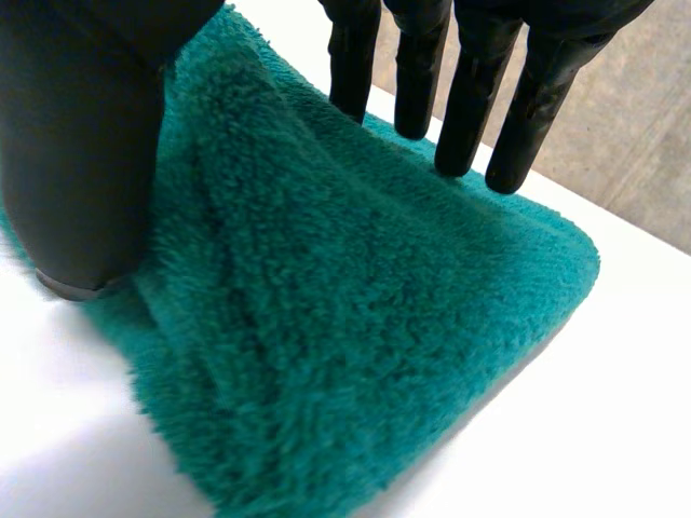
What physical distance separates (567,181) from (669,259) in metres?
0.221

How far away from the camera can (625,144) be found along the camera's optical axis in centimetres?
59.1

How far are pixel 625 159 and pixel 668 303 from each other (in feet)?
1.227

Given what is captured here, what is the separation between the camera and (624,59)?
1.906 feet

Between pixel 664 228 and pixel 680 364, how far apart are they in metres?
0.446

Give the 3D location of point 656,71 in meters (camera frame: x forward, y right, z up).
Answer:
(0.559, 0.418, 0.244)

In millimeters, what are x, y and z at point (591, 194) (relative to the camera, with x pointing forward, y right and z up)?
(626, 370, 90)

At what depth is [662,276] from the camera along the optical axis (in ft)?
1.213

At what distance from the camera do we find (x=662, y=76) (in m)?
0.555

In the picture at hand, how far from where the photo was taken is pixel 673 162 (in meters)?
0.556

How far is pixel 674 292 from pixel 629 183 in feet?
1.051

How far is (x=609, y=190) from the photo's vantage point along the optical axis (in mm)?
610

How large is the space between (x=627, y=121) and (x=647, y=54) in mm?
86

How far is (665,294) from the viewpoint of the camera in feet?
1.056

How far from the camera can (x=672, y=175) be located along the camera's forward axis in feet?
1.833

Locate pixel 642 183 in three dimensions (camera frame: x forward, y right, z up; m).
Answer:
(0.582, 0.416, 0.099)

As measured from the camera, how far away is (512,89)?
686mm
